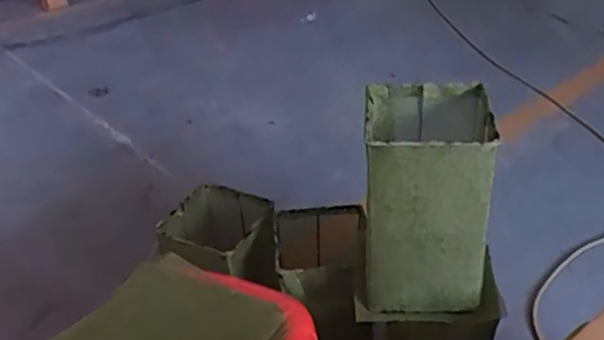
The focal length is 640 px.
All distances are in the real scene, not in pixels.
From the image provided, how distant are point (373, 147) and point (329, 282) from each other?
0.931ft

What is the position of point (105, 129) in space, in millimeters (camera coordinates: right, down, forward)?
(-589, -122, 1910)

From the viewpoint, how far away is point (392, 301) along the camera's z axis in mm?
803

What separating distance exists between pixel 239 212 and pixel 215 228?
0.047 m

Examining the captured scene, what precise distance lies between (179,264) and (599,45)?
175.2 centimetres

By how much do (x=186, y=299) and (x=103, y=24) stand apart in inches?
90.16

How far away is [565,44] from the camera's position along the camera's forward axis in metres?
2.063

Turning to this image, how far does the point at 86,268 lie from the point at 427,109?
69.0cm

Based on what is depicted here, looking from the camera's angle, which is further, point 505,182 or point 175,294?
point 505,182

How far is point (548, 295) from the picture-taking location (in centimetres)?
116.2

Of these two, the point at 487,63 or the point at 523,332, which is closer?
the point at 523,332

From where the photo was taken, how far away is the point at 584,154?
1550mm

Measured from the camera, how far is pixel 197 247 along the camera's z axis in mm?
957

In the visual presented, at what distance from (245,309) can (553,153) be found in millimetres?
1100

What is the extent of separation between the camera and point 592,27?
6.870 ft

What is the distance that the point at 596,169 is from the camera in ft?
4.887

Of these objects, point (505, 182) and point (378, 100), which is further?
point (505, 182)

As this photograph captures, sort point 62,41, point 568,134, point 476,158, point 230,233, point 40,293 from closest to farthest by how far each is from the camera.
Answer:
point 476,158, point 230,233, point 40,293, point 568,134, point 62,41

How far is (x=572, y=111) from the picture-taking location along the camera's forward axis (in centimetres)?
172.2

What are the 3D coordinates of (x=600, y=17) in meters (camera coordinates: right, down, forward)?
(0.975, -0.498, 2.092)

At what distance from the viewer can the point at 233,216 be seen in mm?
1036

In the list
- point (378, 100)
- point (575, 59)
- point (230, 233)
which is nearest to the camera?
point (378, 100)

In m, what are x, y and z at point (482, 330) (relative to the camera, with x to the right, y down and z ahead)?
(0.243, 0.217, 0.862)
